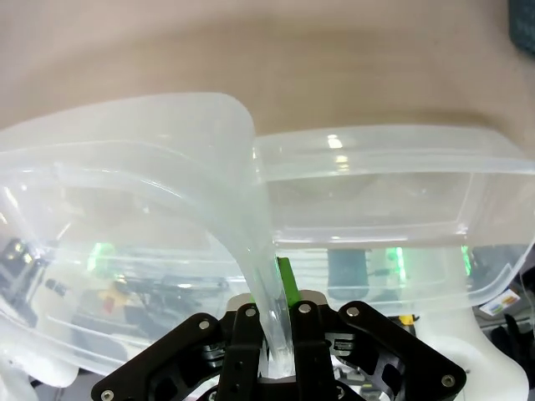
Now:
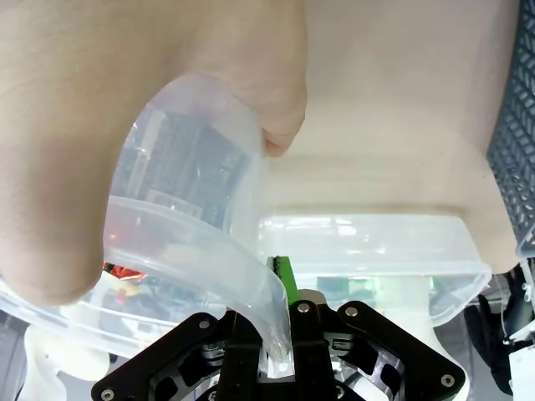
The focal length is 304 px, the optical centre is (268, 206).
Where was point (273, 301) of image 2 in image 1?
moved
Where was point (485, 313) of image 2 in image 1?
[514, 334]
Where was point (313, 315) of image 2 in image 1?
on the gripper
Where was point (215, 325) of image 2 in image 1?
on the gripper
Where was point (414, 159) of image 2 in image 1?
[423, 33]
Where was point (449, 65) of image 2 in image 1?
out of view
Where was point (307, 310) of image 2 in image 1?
on the gripper
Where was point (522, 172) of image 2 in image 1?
out of view
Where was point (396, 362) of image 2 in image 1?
on the gripper
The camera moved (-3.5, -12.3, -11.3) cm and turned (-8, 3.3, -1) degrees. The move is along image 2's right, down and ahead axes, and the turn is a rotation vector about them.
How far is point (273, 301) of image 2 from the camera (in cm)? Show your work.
Same point in image 1: it moved, so can't triangulate
Depth ≈ 11.0 cm
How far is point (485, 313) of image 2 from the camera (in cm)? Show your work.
Same point in image 1: (514, 334)
Lens distortion: too large to triangulate
Depth ≈ 202.3 cm
